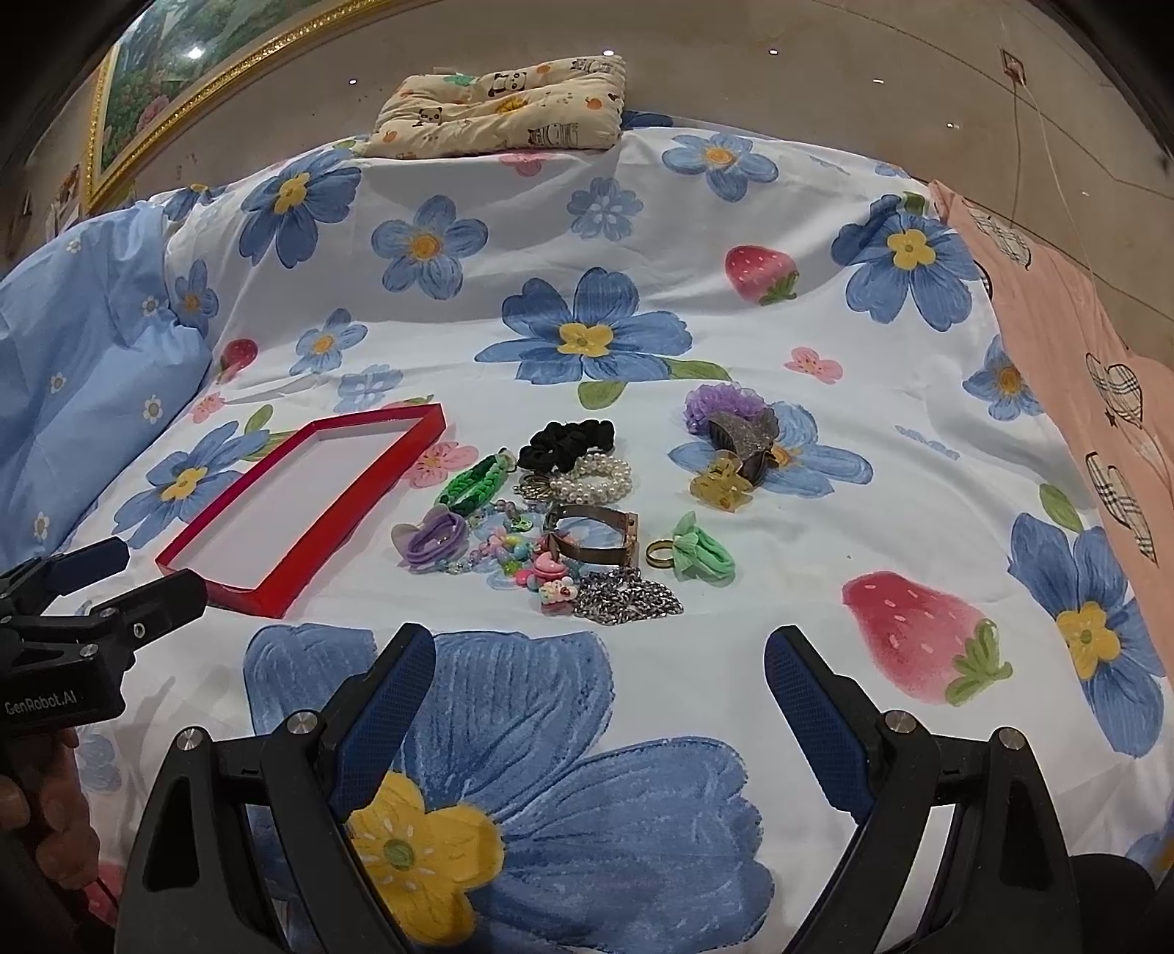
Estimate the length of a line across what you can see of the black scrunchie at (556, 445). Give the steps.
Actual span ≈ 7.8 cm
Opposite edges: (521, 450), (613, 443)
Span in the image = sqrt((613 - 521)^2 + (450 - 443)^2) = 92 px
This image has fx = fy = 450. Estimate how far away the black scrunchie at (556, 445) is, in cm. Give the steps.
Distance from the camera = focal length * actual span / span in the image = 450 * 7.8 / 92 = 38.2 cm
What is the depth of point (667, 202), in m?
0.566
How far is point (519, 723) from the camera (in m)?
0.181
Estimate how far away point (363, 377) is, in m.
0.575
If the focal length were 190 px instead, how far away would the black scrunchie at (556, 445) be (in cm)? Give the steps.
Distance from the camera = focal length * actual span / span in the image = 190 * 7.8 / 92 = 16.1 cm
